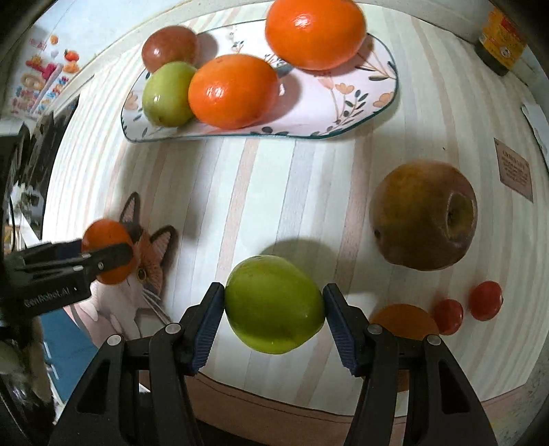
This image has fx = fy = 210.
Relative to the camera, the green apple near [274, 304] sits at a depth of 9.4cm.
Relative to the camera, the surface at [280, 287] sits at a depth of 9.8cm.
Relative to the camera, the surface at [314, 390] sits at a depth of 13.2cm.
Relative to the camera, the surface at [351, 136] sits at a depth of 13.7cm.
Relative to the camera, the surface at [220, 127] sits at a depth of 12.7cm.
